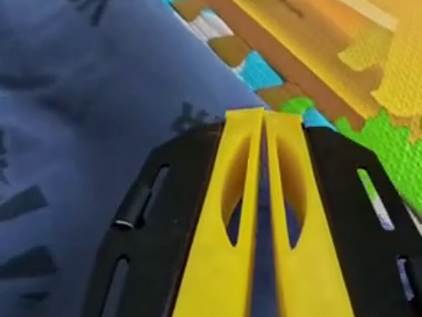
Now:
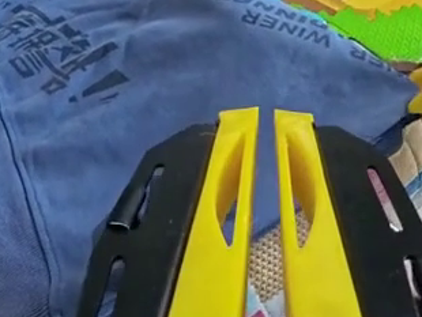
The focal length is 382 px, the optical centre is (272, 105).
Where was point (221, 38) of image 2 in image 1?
hidden
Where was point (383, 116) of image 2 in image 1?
out of view
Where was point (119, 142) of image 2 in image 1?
out of view
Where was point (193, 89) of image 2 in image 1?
out of view
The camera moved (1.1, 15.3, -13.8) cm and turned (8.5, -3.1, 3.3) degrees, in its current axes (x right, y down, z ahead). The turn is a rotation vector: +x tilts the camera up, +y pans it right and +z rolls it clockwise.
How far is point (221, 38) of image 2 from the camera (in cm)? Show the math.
Same point in image 1: hidden, so can't triangulate
Estimated depth ≈ 32.5 cm
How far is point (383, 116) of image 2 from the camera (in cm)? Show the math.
Same point in image 1: out of view, so can't triangulate
Estimated depth ≈ 27.0 cm
